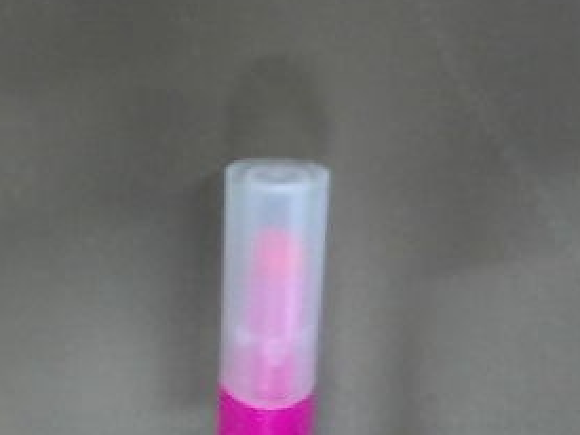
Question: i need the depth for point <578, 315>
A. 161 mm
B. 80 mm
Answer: A

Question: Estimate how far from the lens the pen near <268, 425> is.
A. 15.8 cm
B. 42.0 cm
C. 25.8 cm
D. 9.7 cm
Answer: A

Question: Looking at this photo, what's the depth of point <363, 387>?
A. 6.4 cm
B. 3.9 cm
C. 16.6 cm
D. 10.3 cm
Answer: C

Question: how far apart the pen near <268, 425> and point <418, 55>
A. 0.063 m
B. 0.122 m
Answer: A

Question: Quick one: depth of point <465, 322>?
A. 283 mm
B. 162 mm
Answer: B

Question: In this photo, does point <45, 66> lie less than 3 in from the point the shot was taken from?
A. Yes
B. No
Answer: B

